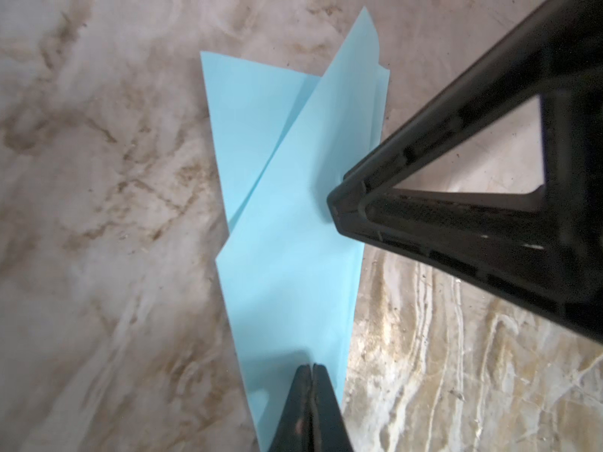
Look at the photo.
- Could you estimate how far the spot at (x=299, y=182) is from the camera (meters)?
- approximately 0.101 meters
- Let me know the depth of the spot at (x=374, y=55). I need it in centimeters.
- approximately 11.7 centimeters
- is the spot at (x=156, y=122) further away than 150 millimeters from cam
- no
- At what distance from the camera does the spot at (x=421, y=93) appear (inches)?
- approximately 4.9 inches
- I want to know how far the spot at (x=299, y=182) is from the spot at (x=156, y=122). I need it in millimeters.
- approximately 55 millimeters
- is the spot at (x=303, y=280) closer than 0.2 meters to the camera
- yes
